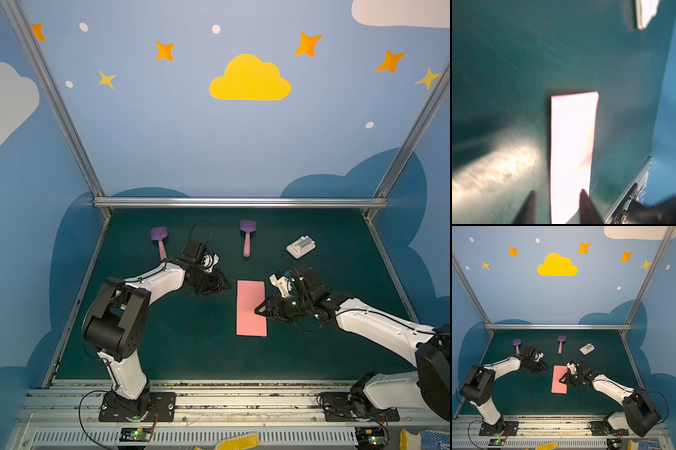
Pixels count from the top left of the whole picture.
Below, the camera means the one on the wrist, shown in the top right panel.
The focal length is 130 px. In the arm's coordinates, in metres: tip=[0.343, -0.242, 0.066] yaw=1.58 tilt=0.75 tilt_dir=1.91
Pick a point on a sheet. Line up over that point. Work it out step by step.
Sheet: pixel (571, 145)
Spot straight below the gripper: (520, 162)
Gap right in the image ~ 0.082 m
Gap up in the image ~ -0.005 m (measured parallel to the ground, though from here the point appears above the landing spot)
Image right, in the arm's axes = (cos(yaw), sin(yaw)) = (cos(1.58), sin(1.58)) = (-0.009, 1.000)
Image up, in the arm's axes = (-sin(yaw), cos(yaw)) = (-1.000, -0.009)
Move = gap right * image right + gap up * image up = 0.082 * (-0.009, 1.000) + (-0.005) * (-1.000, -0.009) = (0.004, 0.082) m
Target = tip + move = (0.343, -0.242) + (0.004, 0.082) = (0.347, -0.160) m
Distance to move = sqrt(0.004**2 + 0.082**2) = 0.082 m
Lined up before the move (within 0.02 m)? 0.082 >= 0.02, so no
